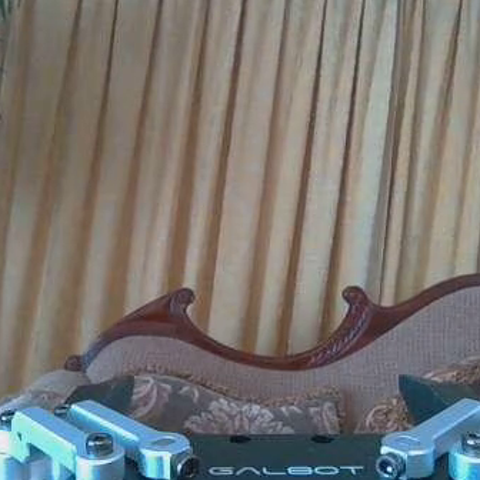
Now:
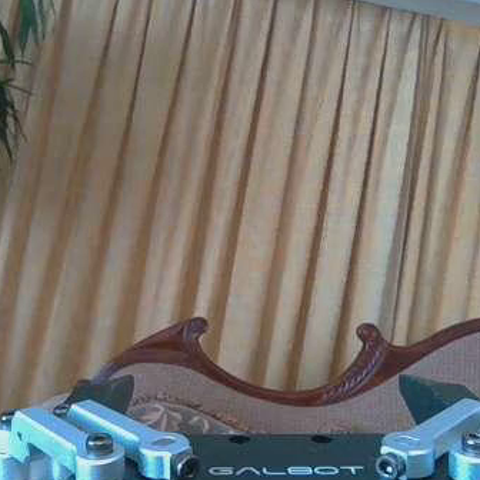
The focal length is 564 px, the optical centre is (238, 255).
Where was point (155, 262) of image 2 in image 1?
[140, 234]
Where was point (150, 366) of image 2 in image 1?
[139, 339]
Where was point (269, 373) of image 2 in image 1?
[259, 338]
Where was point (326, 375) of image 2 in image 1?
[315, 337]
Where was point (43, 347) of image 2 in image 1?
[34, 325]
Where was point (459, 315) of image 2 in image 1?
[445, 271]
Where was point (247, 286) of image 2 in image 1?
[234, 254]
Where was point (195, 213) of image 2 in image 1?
[177, 183]
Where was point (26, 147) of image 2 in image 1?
[1, 126]
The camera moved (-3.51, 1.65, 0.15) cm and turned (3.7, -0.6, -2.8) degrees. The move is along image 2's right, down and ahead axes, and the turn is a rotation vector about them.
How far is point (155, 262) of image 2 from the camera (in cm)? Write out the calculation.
In image 1: (140, 234)
Lens distortion: small
Corrected for the turn = (140, 234) rotated by (-3.7, 0.6, 2.8) degrees = (146, 266)
Shift in x = 146 - 155 = -9 px, too small to triangulate
Depth ≈ 235.9 cm
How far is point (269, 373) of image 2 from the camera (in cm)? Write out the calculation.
In image 1: (259, 338)
Lens distortion: small
Corrected for the turn = (259, 338) rotated by (-3.7, 0.6, 2.8) degrees = (260, 377)
Shift in x = 260 - 269 = -9 px, too small to triangulate
Depth ≈ 234.6 cm
